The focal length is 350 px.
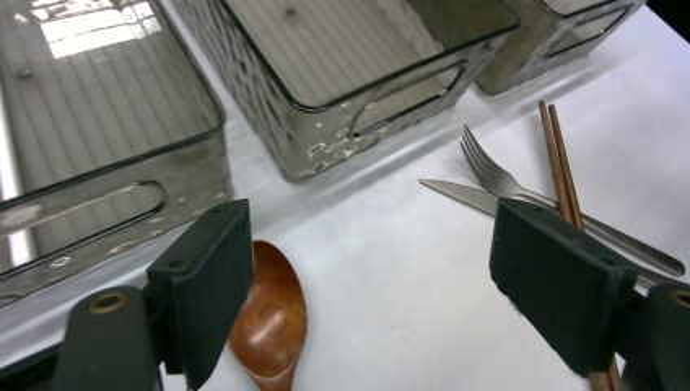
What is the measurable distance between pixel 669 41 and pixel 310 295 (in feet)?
1.500

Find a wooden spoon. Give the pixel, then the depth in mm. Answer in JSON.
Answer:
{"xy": [269, 318], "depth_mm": 173}

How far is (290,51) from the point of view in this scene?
25.9 cm

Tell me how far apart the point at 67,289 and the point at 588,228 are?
318mm

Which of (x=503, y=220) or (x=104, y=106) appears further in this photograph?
(x=104, y=106)

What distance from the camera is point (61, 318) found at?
0.167m

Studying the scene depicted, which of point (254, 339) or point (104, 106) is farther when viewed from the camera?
point (104, 106)

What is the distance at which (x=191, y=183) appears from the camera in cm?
16.0

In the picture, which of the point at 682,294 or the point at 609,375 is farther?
the point at 609,375

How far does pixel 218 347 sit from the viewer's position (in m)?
0.077

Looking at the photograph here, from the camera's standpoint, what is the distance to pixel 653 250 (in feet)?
0.821

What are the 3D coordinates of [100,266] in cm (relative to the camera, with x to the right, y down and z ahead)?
(-12.5, 3.6, 17.9)

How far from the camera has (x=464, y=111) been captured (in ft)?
0.894

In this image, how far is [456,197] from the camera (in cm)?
23.7

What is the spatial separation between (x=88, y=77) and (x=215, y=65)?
0.077 meters

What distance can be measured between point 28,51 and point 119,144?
88 mm

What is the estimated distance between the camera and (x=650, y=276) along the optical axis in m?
0.239

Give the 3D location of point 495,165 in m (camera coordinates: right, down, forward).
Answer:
(0.109, -0.022, 0.254)
